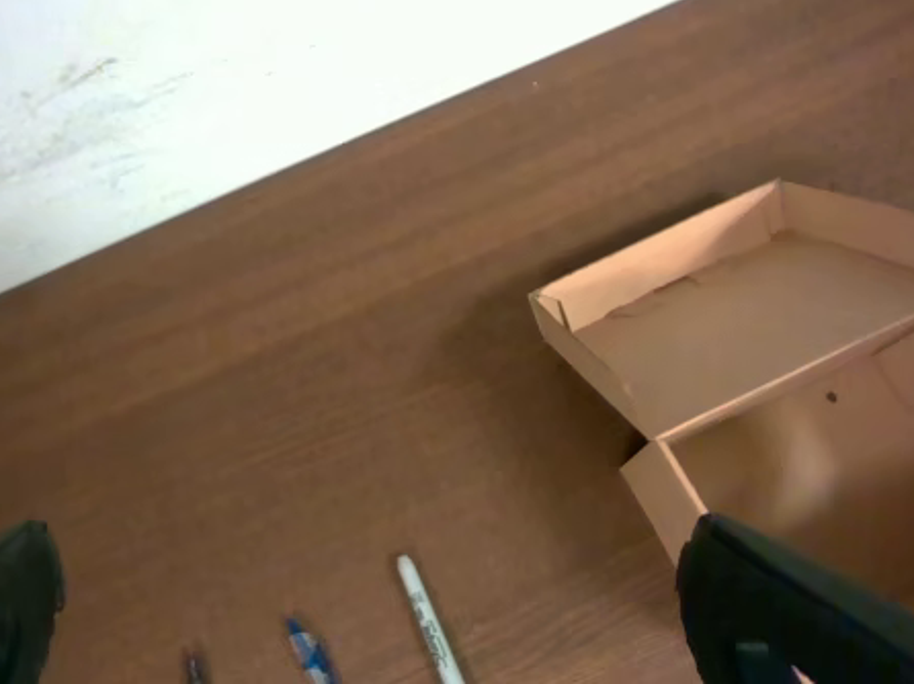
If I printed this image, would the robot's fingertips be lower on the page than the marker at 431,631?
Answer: no
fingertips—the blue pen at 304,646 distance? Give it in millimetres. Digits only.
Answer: 388
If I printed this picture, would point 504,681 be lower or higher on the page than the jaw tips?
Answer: lower
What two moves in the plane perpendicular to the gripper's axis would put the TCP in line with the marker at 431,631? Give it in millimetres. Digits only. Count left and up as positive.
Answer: [-35, -298]
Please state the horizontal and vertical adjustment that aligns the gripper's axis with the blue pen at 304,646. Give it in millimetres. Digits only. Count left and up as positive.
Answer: [48, -313]
